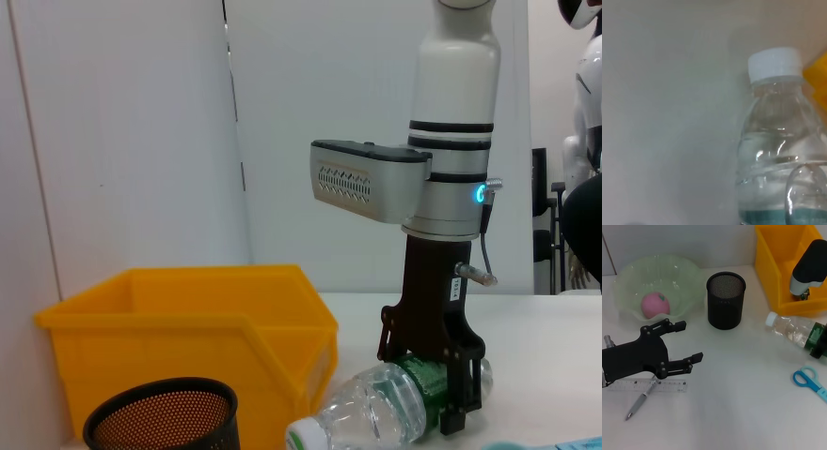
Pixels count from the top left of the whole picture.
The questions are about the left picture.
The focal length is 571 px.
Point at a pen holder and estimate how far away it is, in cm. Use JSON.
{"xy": [160, 416], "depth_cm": 35.6}
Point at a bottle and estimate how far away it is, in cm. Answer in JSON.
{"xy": [376, 412], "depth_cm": 41.4}
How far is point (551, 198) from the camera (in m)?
2.31
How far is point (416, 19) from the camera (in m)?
0.74
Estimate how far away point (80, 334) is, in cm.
45.2
